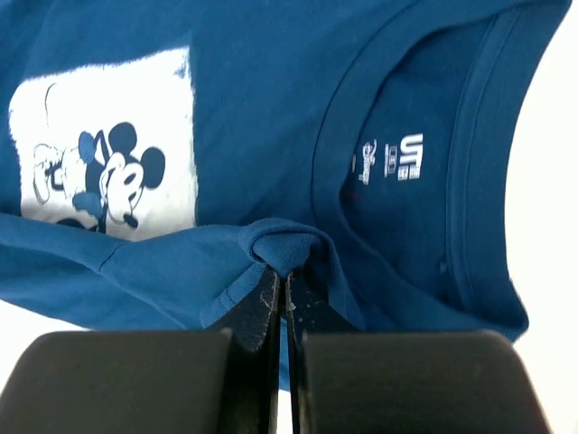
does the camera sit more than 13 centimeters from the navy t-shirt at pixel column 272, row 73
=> yep
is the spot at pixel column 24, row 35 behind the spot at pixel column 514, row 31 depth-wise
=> yep
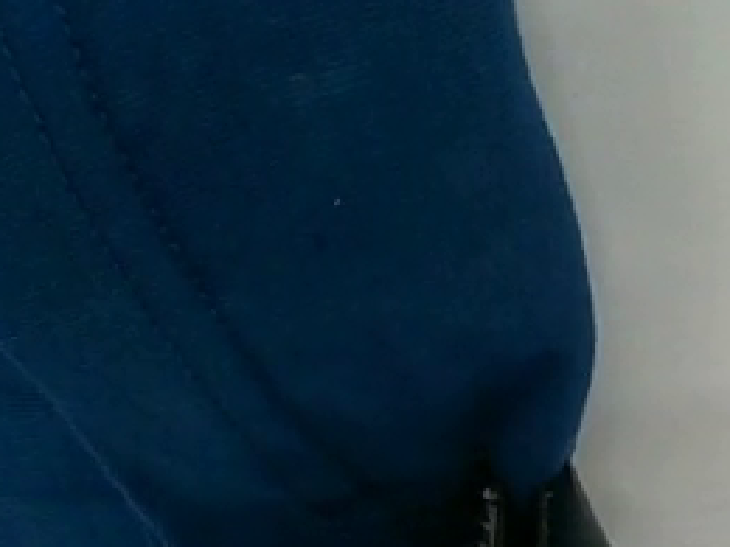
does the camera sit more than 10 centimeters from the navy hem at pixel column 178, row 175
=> yep
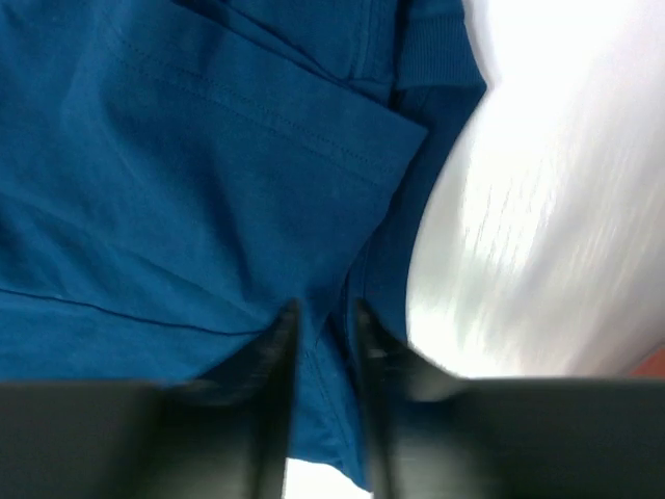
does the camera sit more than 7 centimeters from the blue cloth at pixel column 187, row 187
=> yep
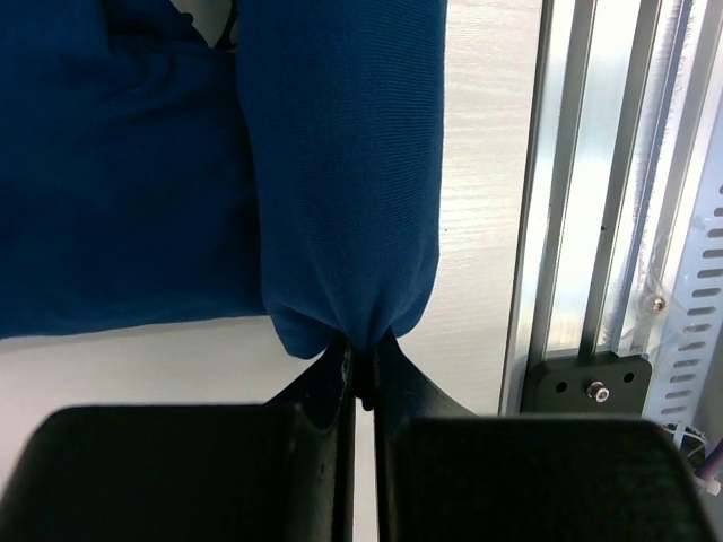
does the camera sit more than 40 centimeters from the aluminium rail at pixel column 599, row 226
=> nope
